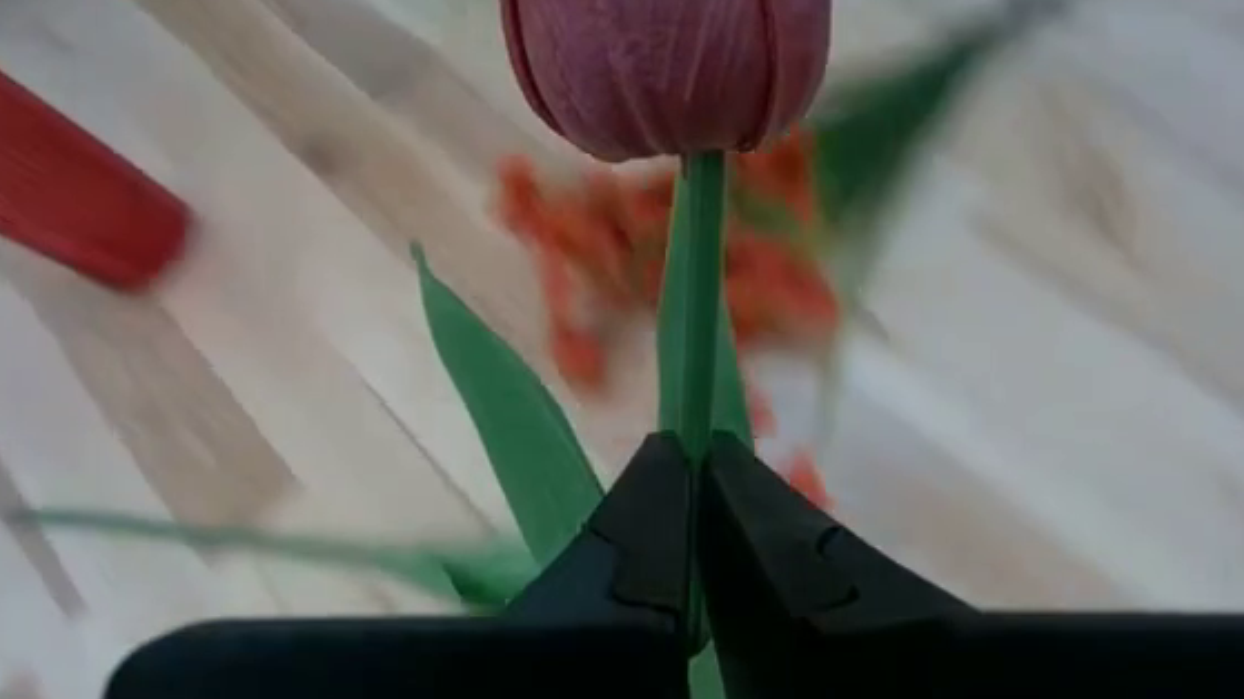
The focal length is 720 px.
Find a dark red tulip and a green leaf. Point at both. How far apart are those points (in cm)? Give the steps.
Dark red tulip: at (664, 30), depth ≈ 8.4 cm
Green leaf: at (550, 484), depth ≈ 25.9 cm
Offset across the image ≈ 9.3 cm
Depth offset = 25.9 - 8.4 = 17.5 cm
Distance = √(offset across the image² + depth offset²) = √(9.3² + 17.5²) = 19.8 cm
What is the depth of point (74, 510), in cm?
29.2
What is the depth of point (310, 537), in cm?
26.9
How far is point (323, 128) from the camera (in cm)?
33.8
